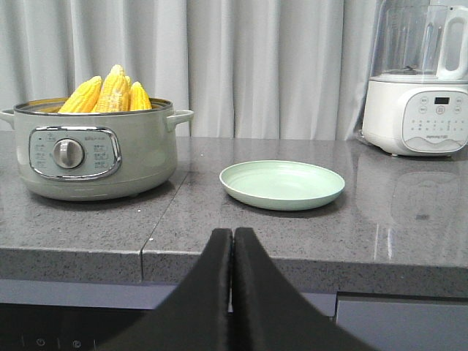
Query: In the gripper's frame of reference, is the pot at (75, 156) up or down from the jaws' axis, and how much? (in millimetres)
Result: In the gripper's own frame, the vertical correction needed to align with the pot at (75, 156) is 92 mm down.
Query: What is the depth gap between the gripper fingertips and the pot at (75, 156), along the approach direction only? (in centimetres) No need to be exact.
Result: 35 cm.
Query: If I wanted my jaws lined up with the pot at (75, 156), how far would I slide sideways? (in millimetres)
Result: 203 mm left to line up with the pot at (75, 156).
